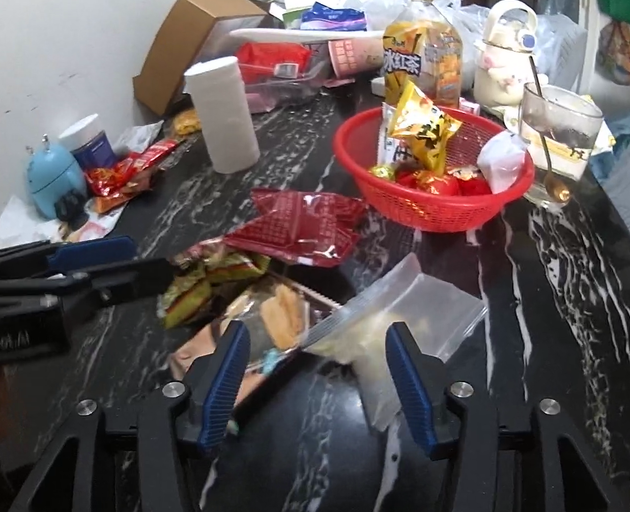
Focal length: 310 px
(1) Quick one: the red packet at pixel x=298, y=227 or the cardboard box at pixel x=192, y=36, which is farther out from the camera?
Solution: the cardboard box
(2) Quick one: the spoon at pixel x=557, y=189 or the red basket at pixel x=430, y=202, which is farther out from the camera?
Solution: the spoon
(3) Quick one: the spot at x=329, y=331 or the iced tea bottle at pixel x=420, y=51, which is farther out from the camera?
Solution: the iced tea bottle at pixel x=420, y=51
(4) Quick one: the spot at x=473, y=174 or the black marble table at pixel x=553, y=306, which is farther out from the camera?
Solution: the spot at x=473, y=174
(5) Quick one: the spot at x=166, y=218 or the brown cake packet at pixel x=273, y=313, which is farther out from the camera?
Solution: the spot at x=166, y=218
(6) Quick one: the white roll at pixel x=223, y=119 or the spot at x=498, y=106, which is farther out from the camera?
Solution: the spot at x=498, y=106
